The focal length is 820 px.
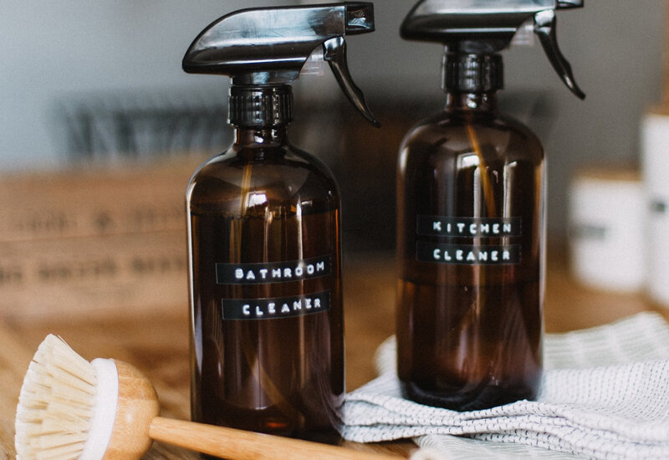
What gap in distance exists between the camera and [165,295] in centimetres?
76

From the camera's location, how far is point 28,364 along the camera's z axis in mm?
593

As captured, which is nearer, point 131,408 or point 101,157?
point 131,408

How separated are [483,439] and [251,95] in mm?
212

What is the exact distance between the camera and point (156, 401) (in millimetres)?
397

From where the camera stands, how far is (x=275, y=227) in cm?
39

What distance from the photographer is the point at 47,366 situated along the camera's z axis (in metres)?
0.37

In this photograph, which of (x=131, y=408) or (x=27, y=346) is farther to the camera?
(x=27, y=346)

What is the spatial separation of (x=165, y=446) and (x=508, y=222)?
0.22 meters

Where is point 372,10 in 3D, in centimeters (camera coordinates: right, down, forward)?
(2, -11, 40)

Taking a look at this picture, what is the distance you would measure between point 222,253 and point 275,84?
0.09m

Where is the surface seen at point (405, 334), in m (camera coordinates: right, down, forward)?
(0.04, 0.06, 0.47)

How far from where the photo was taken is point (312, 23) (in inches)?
15.2

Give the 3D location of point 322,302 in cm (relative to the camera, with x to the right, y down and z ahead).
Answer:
(-1, 4, 41)

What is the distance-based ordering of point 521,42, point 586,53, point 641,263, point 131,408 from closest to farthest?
point 131,408 < point 521,42 < point 641,263 < point 586,53

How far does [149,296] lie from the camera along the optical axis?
0.76 meters

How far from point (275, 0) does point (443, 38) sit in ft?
1.86

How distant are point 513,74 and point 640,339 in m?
0.45

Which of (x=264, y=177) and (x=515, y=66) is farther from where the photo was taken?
(x=515, y=66)

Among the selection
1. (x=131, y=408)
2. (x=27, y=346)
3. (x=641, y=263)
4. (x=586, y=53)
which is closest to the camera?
(x=131, y=408)

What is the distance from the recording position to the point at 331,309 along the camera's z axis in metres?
0.42

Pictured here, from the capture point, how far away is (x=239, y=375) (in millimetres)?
403

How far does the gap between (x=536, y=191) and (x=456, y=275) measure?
0.21ft
